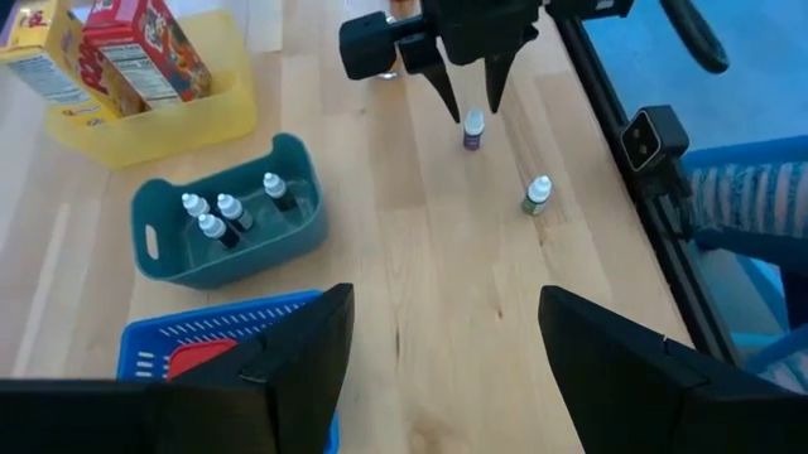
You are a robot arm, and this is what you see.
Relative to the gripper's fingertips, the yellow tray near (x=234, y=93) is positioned 177 mm left, 46 mm up and 313 mm forward.
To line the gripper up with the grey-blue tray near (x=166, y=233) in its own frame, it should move 229 mm left and 72 mm down.
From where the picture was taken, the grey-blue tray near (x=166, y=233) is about 366 mm away.
